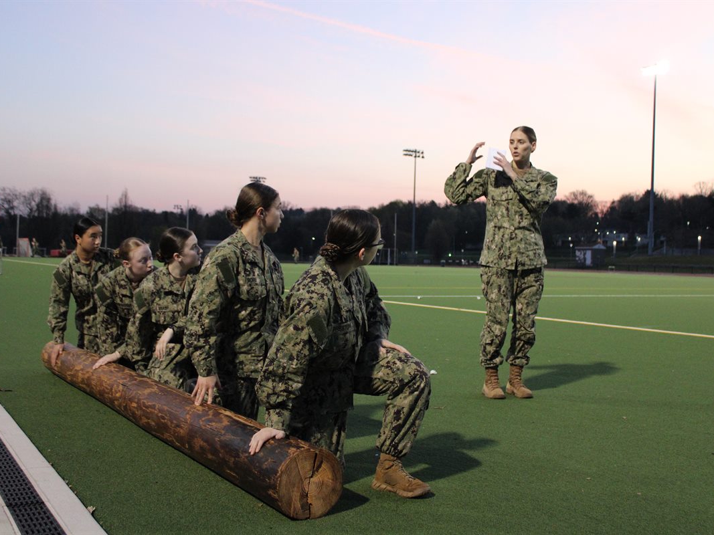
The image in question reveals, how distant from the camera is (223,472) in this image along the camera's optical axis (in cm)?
364

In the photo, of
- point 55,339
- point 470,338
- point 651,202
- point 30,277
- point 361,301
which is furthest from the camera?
point 651,202

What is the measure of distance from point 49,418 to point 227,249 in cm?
219

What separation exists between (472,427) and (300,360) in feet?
7.17

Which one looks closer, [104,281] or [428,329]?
[104,281]

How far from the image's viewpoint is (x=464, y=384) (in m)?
6.81

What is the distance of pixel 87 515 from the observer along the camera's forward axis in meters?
3.27

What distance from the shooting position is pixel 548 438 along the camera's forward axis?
4.84 m

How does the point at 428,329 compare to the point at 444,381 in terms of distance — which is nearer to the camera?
the point at 444,381

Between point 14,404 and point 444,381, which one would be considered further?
point 444,381

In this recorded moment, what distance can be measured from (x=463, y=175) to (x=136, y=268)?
9.31 feet

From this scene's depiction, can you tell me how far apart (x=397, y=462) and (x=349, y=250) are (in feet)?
3.52

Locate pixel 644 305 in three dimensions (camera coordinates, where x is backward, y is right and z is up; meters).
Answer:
(-17.28, 6.64, -0.89)

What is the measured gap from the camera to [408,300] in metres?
18.3

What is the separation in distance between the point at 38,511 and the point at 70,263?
3.83 meters

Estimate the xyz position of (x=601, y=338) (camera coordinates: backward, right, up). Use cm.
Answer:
(-1052, 344, -100)

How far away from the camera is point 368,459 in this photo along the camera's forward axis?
14.3 feet

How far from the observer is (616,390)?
21.7ft

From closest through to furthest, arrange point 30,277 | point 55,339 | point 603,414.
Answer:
point 603,414 → point 55,339 → point 30,277

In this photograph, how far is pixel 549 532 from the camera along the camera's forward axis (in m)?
3.16

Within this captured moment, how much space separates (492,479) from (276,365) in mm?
1398

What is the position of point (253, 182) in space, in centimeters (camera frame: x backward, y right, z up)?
(-454, -62, 51)

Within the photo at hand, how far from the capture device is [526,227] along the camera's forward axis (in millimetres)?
6279
